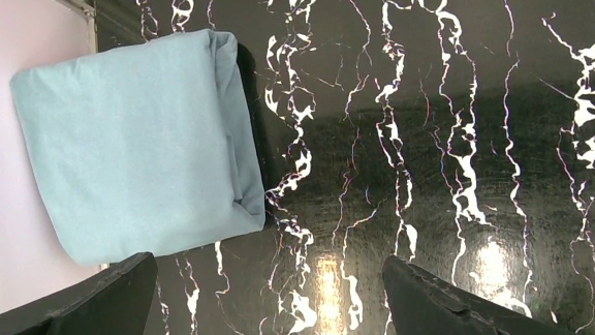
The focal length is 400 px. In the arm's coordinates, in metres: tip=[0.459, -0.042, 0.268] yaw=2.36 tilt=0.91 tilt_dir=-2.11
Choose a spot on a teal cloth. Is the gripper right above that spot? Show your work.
Teal cloth: at (138, 131)
Where the gripper would land: (349, 237)
Offset right in the image ~ -0.195 m
Offset up in the image ~ 0.100 m
Image right, in the arm's axes = (cos(yaw), sin(yaw)) = (cos(2.36), sin(2.36)) = (-0.710, 0.704)
Image up, in the arm's axes = (-sin(yaw), cos(yaw)) = (-0.704, -0.710)
Move = offset right * image right + offset up * image up = -0.195 * (-0.710, 0.704) + 0.100 * (-0.704, -0.710) = (0.068, -0.208) m
Target = tip + move = (0.459, -0.042) + (0.068, -0.208) = (0.527, -0.250) m
Distance to move = sqrt(0.068**2 + (-0.208)**2) = 0.219 m
Lined up (within 0.02 m)? 0.219 >= 0.02, so no
